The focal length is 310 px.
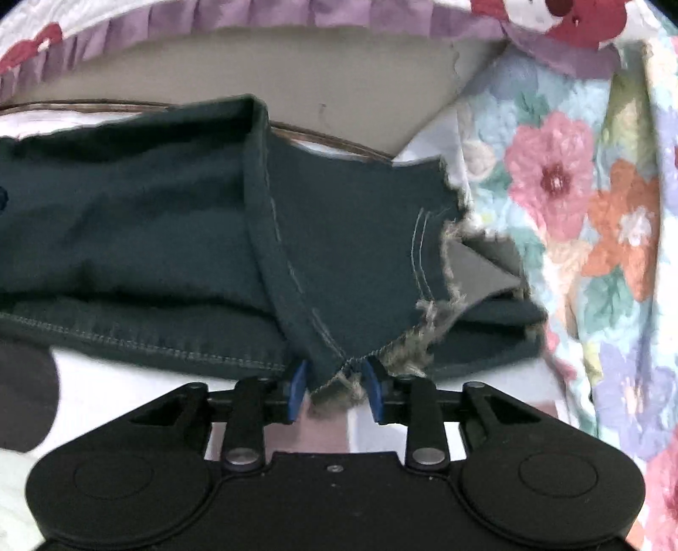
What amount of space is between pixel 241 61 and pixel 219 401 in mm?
369

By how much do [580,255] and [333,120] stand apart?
352 millimetres

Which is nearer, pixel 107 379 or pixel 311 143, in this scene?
pixel 107 379

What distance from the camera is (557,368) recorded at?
22.8cm

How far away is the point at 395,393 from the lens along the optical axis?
9.6 cm

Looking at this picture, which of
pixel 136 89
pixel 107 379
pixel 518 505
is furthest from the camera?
pixel 136 89

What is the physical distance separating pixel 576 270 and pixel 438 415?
0.345 meters

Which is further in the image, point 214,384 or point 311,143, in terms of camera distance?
point 311,143

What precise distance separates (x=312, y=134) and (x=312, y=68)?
0.089 metres

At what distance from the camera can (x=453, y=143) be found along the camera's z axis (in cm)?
31.5

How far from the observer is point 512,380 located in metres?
0.223

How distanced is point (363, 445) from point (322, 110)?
36.5cm

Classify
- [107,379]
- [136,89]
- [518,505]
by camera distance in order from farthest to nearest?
[136,89] > [107,379] > [518,505]

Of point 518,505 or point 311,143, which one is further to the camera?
point 311,143

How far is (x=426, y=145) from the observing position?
1.106ft

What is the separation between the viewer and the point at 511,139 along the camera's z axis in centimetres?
28.2

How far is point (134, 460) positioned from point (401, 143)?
410 mm

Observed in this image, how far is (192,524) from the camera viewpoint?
3.6cm

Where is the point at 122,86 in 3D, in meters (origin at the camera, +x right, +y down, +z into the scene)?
(-0.284, -0.273, 0.275)

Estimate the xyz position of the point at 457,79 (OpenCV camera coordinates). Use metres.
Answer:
(0.147, -0.252, 0.289)

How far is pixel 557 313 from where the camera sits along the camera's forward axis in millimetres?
263

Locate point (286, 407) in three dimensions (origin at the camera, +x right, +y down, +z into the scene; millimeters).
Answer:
(-14, 35, 88)

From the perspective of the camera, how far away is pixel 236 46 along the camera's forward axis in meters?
0.264
